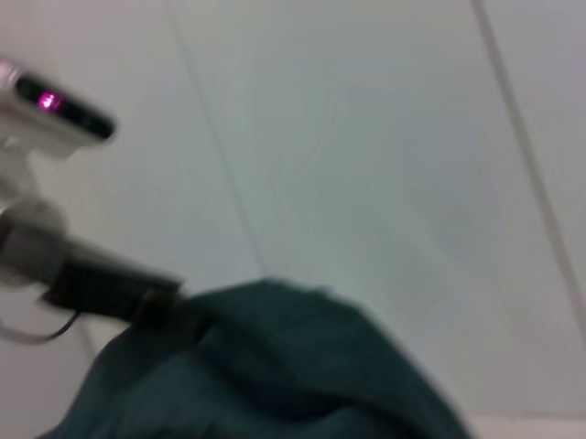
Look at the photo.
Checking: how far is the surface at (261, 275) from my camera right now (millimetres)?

682 millimetres.

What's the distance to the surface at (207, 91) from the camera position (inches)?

25.4 inches.

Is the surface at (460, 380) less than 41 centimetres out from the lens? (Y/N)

N.

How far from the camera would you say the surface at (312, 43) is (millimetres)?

509 millimetres.

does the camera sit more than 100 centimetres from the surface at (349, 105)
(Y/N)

N.

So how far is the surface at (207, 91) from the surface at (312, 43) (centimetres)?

18.2 centimetres.

